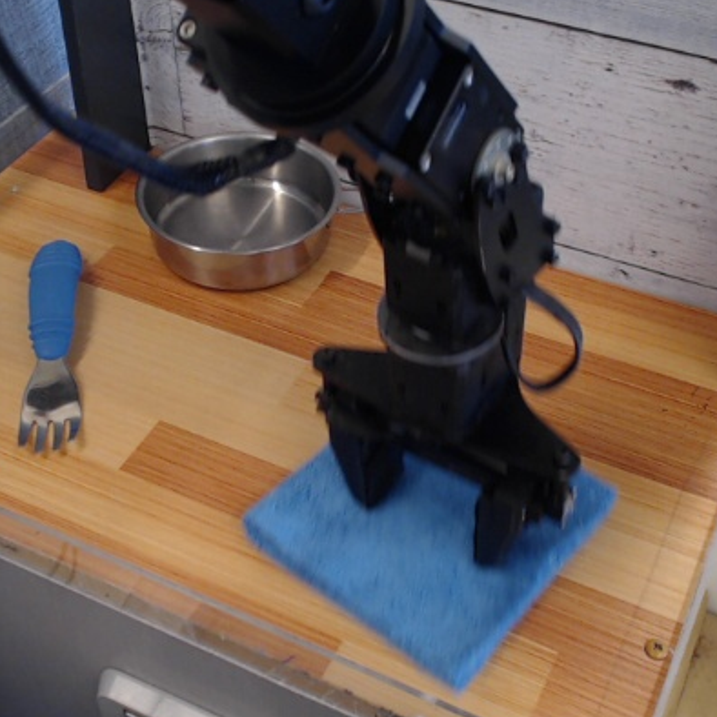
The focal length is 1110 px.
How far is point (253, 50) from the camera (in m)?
0.221
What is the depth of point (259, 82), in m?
0.223
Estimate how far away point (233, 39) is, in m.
0.221
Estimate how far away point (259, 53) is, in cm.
22.2
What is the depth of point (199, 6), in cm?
20.8
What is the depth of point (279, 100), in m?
0.224
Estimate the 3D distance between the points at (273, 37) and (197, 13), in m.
0.024
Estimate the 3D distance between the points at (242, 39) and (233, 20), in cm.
1.2
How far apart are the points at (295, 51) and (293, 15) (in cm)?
0.7
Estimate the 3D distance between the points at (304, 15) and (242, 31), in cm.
1.4
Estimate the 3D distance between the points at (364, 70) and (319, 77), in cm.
0.9
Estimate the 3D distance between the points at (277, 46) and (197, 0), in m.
0.017
